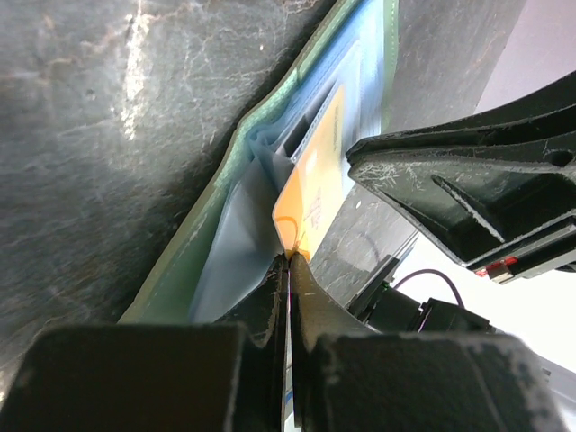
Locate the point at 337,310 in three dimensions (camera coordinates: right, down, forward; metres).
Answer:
(0.011, 0.024, 0.091)

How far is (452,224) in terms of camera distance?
0.178 metres

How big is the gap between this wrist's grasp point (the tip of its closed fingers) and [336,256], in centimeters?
12.3

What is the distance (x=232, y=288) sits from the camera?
133 mm

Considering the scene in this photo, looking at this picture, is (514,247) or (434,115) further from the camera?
(434,115)

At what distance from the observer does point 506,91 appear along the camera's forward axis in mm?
594

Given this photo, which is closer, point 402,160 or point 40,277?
point 40,277

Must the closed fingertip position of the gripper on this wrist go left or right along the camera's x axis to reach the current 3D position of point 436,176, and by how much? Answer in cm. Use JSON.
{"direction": "right", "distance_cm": 6.4}

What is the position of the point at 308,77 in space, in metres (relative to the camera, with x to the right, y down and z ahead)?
(0.005, -0.046, 0.115)

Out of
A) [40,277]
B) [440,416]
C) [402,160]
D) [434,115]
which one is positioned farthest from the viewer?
[434,115]

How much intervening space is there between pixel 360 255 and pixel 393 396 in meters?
0.317

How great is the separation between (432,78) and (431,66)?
0.020m

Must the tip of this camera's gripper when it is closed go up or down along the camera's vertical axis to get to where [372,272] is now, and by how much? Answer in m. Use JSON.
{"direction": "down", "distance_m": 0.052}

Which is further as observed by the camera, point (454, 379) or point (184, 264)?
point (184, 264)

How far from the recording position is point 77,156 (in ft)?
0.226

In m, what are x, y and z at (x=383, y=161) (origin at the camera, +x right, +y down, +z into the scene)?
(0.038, -0.023, 0.148)

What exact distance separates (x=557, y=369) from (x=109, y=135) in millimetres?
485

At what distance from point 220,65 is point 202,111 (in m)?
0.012

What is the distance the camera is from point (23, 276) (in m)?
0.071

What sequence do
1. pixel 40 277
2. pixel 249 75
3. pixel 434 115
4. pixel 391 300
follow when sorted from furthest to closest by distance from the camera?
pixel 391 300 > pixel 434 115 > pixel 249 75 > pixel 40 277

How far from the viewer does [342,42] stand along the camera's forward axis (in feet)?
0.390

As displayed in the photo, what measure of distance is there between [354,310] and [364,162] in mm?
311

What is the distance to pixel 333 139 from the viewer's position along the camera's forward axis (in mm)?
141

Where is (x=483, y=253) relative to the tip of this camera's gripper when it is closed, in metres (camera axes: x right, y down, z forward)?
(0.094, -0.002, 0.021)

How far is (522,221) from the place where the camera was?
15.9 cm

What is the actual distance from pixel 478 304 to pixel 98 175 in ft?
2.591

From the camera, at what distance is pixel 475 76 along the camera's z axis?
0.439 metres
